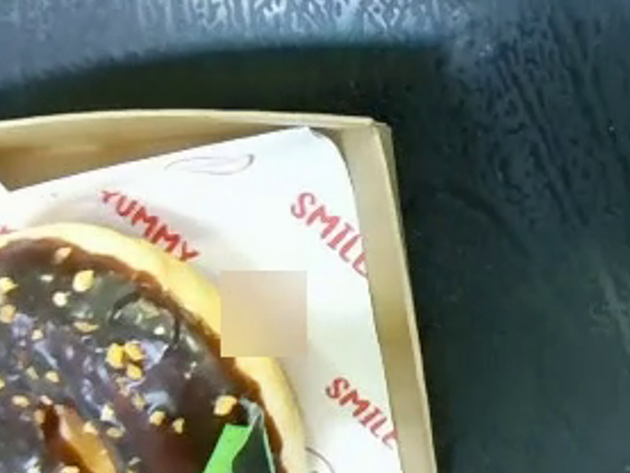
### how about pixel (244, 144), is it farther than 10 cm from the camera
Yes.

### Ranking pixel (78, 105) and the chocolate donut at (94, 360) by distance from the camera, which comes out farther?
pixel (78, 105)

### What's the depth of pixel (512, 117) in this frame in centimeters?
16.4

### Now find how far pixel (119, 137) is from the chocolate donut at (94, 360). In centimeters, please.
4.2

